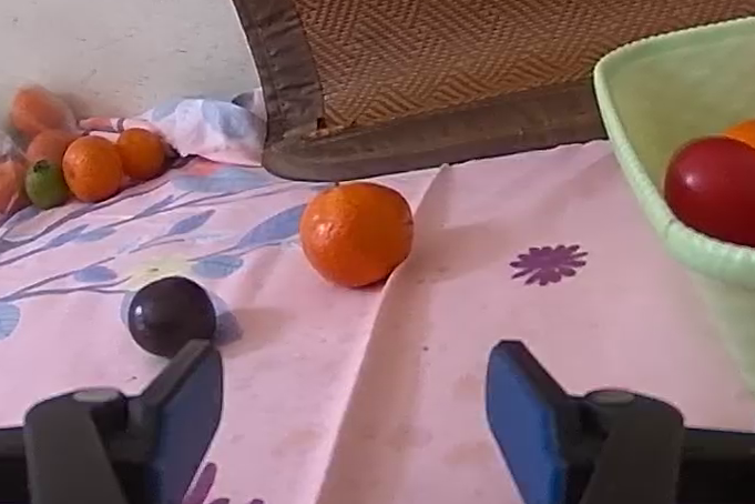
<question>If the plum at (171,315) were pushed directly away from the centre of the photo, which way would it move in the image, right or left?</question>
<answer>left</answer>
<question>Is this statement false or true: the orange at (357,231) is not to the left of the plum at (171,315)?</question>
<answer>true</answer>
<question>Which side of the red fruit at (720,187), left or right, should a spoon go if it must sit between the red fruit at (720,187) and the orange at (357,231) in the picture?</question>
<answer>left</answer>
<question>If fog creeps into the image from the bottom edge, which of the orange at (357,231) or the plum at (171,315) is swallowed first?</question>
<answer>the plum</answer>
